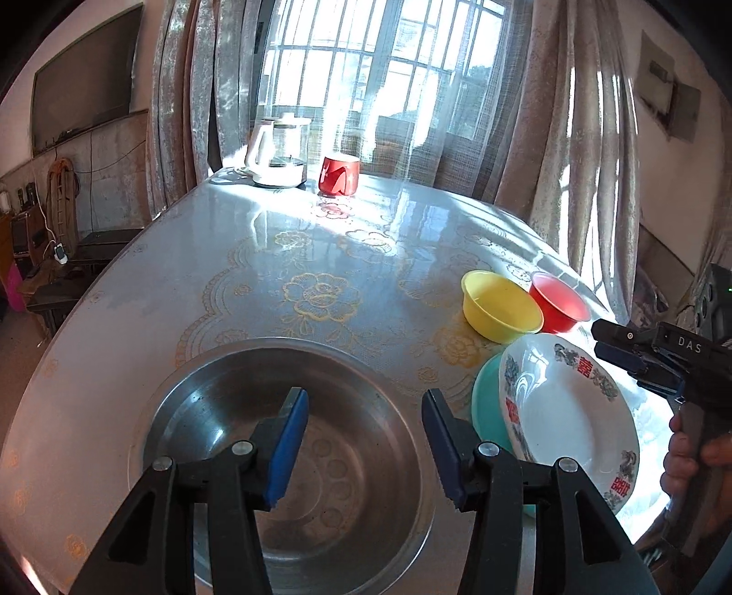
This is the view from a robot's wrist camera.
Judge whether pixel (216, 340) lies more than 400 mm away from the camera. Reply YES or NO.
NO.
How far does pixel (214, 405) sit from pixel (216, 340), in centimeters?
9.2 cm.
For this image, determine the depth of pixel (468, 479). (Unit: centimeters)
6.7 cm.
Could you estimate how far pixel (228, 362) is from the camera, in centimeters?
17.5 cm.
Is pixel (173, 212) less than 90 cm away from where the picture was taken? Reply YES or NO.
YES.
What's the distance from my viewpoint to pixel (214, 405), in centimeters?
17.1 cm.
